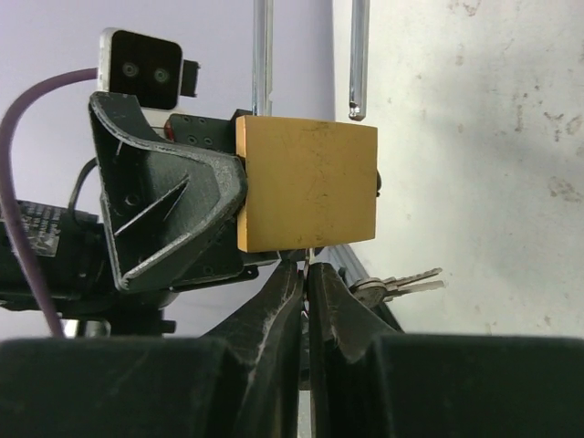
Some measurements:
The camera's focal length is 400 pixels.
**Question:** Am I right that point 91,19 is closer to the camera than point 330,341, or not?
**Answer:** no

**Question:** Looking at this photo, what's the depth of point 76,51? A rough figure will do.
**Answer:** roughly 23 inches

**Question:** Of the two, point 321,163 and point 316,79, which one is farther back?
**Answer:** point 316,79

**Question:** What's the range from the camera to point 295,198? A rough figure will do.
**Answer:** roughly 5 inches

